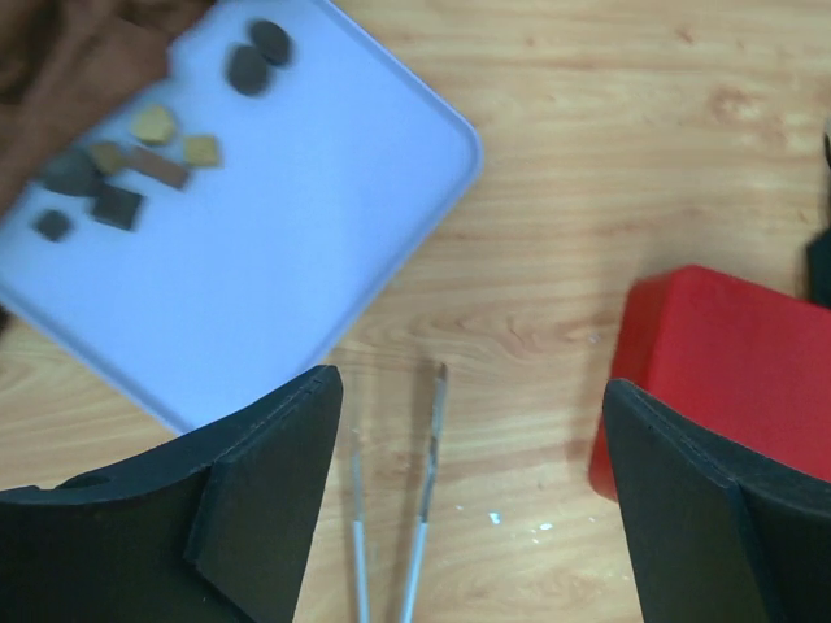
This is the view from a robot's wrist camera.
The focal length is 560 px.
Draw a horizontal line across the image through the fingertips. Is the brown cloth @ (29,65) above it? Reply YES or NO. YES
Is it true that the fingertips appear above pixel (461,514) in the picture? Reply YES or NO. YES
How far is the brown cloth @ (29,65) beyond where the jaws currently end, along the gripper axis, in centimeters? about 27.5cm
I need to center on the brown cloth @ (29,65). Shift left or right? left
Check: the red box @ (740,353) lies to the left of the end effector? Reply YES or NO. NO
